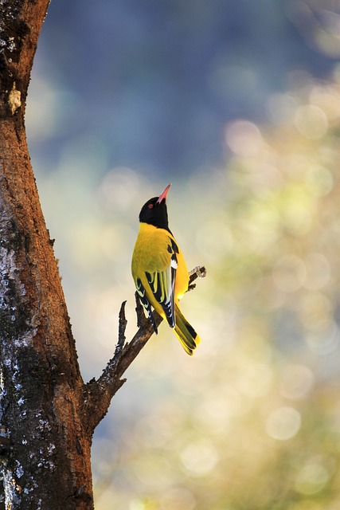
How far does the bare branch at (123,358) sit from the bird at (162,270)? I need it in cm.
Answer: 21.3 cm.
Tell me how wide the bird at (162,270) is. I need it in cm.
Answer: 6.7 cm.
